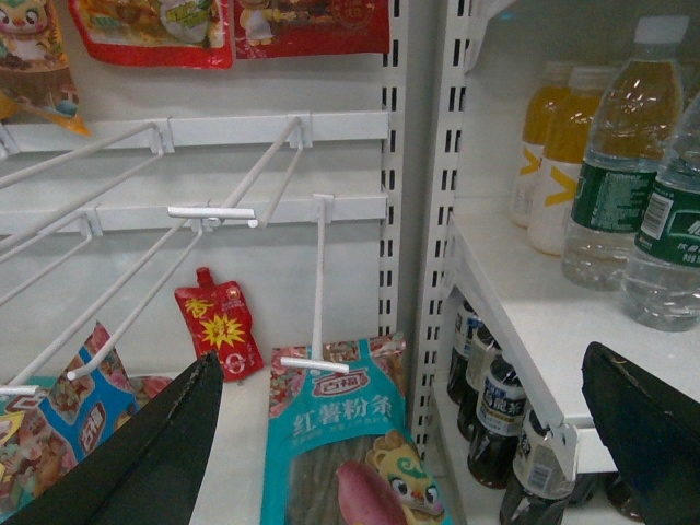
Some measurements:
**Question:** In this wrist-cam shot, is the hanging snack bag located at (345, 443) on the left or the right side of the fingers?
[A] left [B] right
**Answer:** [A] left

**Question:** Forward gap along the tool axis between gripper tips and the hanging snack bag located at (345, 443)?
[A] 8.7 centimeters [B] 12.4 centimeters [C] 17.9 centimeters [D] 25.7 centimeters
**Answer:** [D] 25.7 centimeters

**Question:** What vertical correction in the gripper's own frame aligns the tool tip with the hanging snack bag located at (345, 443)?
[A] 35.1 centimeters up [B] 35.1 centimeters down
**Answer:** [B] 35.1 centimeters down

